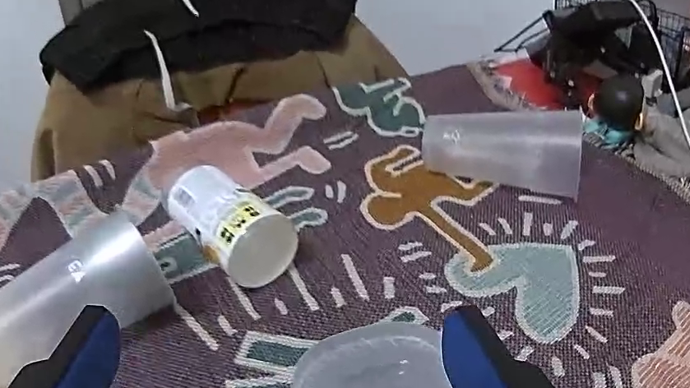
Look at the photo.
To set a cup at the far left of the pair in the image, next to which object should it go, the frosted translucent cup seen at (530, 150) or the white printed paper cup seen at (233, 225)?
the white printed paper cup

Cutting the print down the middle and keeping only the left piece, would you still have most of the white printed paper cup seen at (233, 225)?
yes

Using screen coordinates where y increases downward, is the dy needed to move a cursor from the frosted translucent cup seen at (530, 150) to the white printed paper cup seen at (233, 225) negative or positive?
positive

